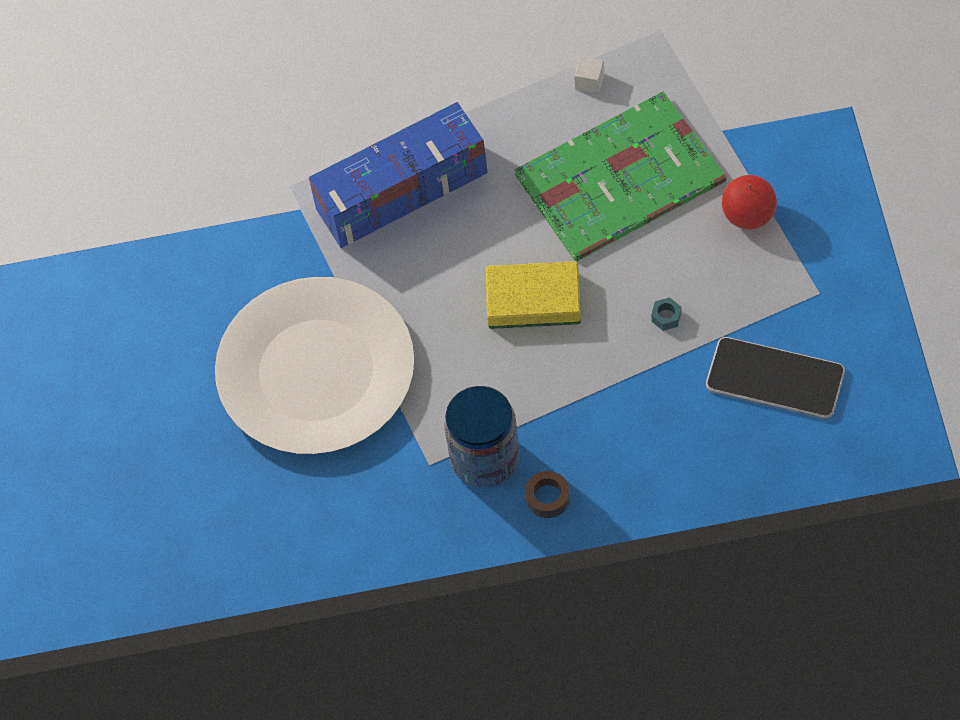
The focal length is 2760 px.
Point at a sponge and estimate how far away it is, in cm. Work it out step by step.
Position in the image: (533, 295)
Edge pixels: (486, 297), (579, 292)
Apparent span = sqrt((579 - 486)^2 + (297 - 292)^2) = 93 px
Actual span: about 11.0 cm
Depth = focal length * actual span / apparent span = 2760 * 11.0 / 93 = 326.5 cm
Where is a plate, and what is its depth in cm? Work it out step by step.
Position in the image: (314, 365)
Edge pixels: (215, 365), (413, 365)
Apparent span = 413 - 215 = 198 px
Actual span: about 23.4 cm
Depth = focal length * actual span / apparent span = 2760 * 23.4 / 198 = 326.2 cm
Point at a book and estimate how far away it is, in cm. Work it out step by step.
Position in the image: (619, 176)
Edge pixels: (544, 216), (695, 135)
Apparent span = sqrt((695 - 544)^2 + (216 - 135)^2) = 171 px
Actual span: about 21.3 cm
Depth = focal length * actual span / apparent span = 2760 * 21.3 / 171 = 343.8 cm
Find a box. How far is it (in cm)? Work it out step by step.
Position in the image: (399, 174)
Edge pixels: (320, 214), (479, 134)
Apparent span = sqrt((479 - 320)^2 + (214 - 134)^2) = 178 px
Actual span: about 21.3 cm
Depth = focal length * actual span / apparent span = 2760 * 21.3 / 178 = 330.3 cm
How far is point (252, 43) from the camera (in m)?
4.620
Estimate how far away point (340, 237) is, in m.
3.315
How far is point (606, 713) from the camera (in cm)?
305.4
